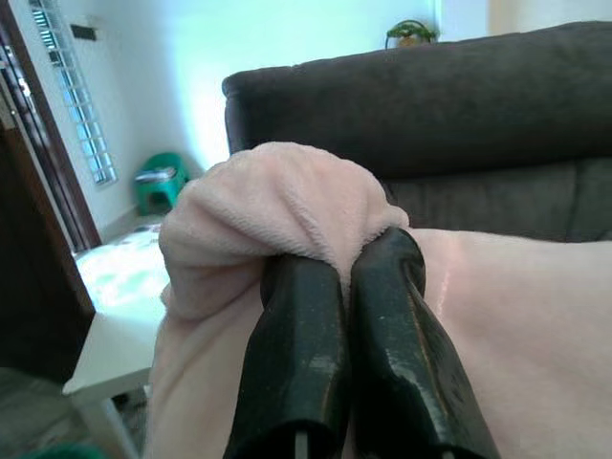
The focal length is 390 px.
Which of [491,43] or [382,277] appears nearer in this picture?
[382,277]

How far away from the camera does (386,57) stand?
0.648 metres

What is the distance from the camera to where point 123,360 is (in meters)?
0.899

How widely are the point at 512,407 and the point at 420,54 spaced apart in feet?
2.200

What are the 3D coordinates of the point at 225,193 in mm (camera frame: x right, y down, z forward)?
(-19, -8, 88)

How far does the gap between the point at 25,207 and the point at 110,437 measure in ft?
2.027

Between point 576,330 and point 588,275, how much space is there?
0.73 inches

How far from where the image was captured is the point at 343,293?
0.240 ft

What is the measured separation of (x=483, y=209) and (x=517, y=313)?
613 mm

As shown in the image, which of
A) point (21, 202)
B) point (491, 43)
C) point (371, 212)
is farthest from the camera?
point (21, 202)

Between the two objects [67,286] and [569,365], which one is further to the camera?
[67,286]

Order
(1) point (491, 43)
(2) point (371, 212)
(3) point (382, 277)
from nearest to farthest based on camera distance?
(3) point (382, 277) → (2) point (371, 212) → (1) point (491, 43)

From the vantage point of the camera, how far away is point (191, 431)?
0.352 ft

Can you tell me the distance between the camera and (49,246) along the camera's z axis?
1.025m

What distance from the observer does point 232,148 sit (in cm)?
70.5

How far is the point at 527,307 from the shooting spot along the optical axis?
0.323 feet

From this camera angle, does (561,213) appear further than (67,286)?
No

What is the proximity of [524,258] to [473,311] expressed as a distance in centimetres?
2.7

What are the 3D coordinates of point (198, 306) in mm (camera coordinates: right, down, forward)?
(-33, 24, 115)

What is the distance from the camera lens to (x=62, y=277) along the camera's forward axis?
41.66 inches

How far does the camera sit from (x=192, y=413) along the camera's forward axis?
110 mm

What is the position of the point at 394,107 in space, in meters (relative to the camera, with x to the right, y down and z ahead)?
(0.139, -0.193, 0.625)

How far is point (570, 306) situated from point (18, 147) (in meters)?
1.155
